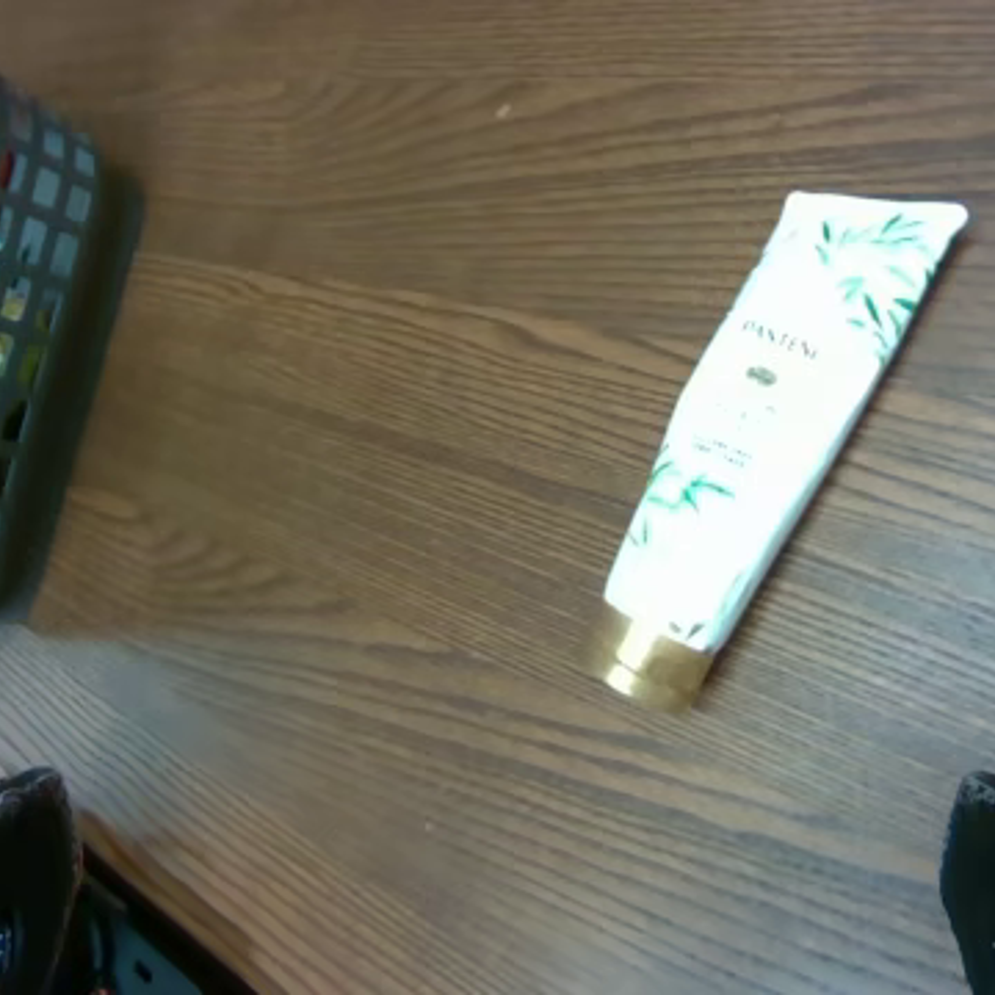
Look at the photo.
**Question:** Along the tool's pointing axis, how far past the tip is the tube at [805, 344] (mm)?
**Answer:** 256 mm

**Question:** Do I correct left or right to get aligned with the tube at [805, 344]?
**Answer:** right

